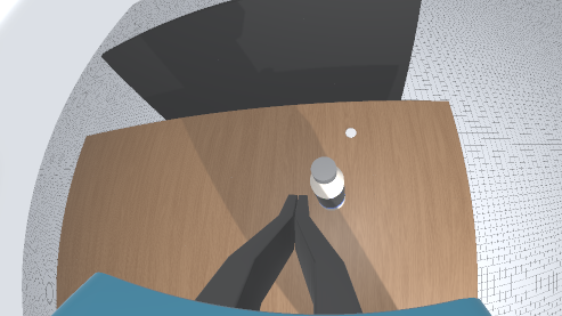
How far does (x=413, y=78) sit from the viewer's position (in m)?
1.39

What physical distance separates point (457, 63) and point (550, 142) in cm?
93.4

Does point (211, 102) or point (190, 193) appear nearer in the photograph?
point (190, 193)

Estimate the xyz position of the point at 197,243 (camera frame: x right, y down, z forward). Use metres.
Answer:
(-0.162, 0.160, 0.422)

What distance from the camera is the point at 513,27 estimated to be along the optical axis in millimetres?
1342

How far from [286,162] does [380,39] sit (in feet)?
1.67

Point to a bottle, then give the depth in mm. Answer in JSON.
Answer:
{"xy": [327, 186], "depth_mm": 287}

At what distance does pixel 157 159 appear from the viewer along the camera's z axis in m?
0.54

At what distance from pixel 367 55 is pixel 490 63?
59.89 inches

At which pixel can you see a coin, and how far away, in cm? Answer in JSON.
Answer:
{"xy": [350, 132], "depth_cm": 42.8}

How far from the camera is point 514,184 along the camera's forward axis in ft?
3.01

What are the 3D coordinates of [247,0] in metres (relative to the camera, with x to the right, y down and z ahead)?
(-0.104, -0.433, 0.566)

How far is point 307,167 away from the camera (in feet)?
1.40

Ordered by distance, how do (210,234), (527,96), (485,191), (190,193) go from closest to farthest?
(210,234) < (190,193) < (485,191) < (527,96)

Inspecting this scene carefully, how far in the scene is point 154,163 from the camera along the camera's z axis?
0.54 metres

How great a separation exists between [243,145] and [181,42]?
0.51 meters

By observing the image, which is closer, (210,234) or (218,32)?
(210,234)

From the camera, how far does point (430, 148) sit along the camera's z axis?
0.37 meters

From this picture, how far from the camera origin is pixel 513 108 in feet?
3.55
